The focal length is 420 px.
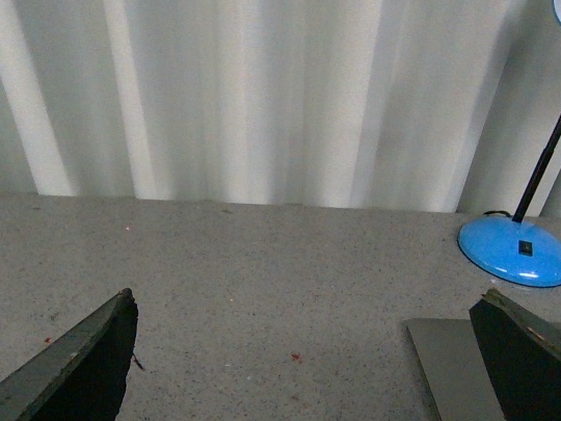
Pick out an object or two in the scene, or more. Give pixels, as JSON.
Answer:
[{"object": "laptop", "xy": [459, 388]}]

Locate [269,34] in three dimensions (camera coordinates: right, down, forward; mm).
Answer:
(-14, -218, 517)

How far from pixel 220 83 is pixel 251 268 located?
0.816 ft

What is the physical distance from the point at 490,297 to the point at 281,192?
0.552 m

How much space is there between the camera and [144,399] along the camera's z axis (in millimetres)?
342

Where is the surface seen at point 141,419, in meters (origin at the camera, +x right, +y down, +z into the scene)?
(-0.112, 0.169, 0.326)

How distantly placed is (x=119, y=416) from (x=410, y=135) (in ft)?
1.685

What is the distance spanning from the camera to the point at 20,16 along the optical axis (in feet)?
1.636

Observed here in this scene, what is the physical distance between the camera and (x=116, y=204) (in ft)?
2.035

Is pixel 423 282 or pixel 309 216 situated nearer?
pixel 423 282

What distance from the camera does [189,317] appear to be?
0.428m

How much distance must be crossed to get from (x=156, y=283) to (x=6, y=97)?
35.0cm

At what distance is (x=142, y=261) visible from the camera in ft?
1.655

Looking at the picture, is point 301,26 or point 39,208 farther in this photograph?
point 39,208

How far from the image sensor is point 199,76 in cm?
56.0

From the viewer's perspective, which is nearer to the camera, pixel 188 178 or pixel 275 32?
pixel 275 32

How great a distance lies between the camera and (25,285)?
1.485 feet

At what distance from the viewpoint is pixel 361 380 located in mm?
374
